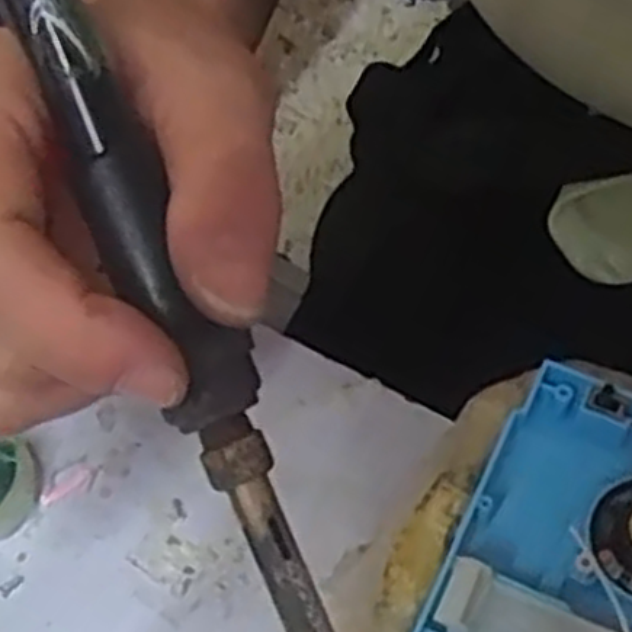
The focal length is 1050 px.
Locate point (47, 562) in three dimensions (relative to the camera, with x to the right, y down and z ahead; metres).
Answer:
(-0.072, 0.066, 0.289)

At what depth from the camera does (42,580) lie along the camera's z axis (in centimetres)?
28.6

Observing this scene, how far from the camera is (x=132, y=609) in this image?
0.916 ft

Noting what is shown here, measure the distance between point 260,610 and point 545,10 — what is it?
0.174m

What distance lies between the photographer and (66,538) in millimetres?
292

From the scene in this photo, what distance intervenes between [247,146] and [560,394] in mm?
102

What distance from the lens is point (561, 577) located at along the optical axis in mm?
241

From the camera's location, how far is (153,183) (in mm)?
199

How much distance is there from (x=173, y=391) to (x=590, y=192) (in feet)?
0.734

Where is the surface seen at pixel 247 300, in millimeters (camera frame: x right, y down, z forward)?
(-12, -3, 188)

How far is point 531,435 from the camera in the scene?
0.252m

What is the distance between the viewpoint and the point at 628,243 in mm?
367

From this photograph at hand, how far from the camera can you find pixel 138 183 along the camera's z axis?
199mm

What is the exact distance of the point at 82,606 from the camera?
281mm

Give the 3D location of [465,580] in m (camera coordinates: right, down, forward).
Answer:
(0.031, 0.055, 0.220)
